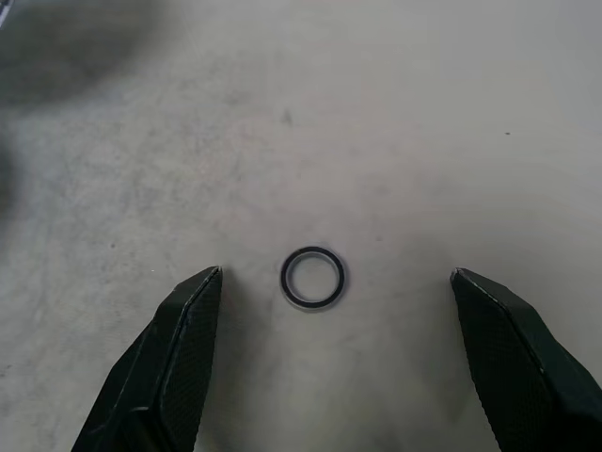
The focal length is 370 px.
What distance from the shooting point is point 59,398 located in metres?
0.10

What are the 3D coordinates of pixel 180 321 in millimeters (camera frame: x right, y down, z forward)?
(-24, 19, 76)

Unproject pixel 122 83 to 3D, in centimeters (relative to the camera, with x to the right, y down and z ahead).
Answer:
(-7.0, -5.8, 14.9)

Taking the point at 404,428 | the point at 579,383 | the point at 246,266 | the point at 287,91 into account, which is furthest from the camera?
the point at 287,91

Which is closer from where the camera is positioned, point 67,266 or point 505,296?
point 505,296

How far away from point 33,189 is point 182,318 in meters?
0.09

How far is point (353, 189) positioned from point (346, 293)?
3.5 centimetres

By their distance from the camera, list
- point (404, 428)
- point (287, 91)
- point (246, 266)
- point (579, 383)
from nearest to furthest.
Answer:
point (579, 383)
point (404, 428)
point (246, 266)
point (287, 91)

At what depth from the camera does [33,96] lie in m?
0.15

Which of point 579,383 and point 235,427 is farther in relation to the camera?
point 235,427

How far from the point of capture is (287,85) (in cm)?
14.6

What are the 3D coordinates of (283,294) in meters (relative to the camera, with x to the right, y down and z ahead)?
(-0.004, 0.020, 0.109)

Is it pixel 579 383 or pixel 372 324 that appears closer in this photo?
pixel 579 383

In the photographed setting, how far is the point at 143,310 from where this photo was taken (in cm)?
10.8

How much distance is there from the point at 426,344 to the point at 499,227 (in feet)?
0.14

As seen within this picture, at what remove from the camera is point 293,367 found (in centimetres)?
10.1

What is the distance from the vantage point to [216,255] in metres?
0.12

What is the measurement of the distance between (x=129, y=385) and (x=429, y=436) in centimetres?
7.3

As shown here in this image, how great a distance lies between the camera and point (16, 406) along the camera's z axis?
0.10 metres

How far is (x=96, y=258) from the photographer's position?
11.6 centimetres

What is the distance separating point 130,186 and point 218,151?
0.03 m

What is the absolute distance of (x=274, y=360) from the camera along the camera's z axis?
0.333 feet

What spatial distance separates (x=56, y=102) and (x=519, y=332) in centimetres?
17.2
